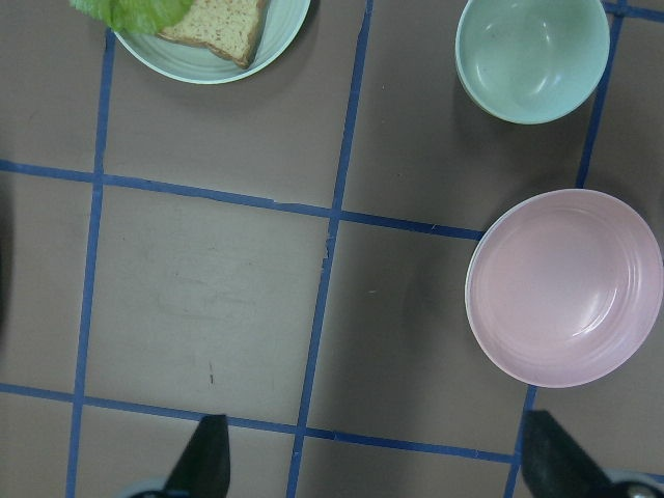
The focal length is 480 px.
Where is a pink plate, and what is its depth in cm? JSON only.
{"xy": [565, 285], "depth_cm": 50.0}
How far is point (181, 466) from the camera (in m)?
0.117
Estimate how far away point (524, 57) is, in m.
0.468
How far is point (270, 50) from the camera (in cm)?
45.8
